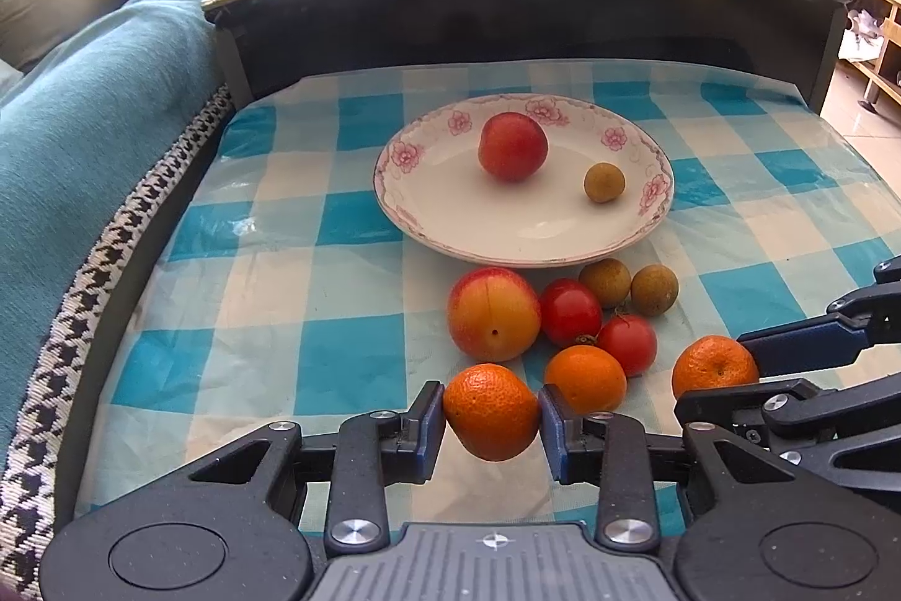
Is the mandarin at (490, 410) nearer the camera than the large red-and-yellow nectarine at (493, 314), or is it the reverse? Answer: the mandarin
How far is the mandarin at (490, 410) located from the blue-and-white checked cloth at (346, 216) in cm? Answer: 21.0 centimetres
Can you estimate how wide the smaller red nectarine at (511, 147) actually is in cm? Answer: 4.6 centimetres
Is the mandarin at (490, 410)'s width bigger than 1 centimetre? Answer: yes
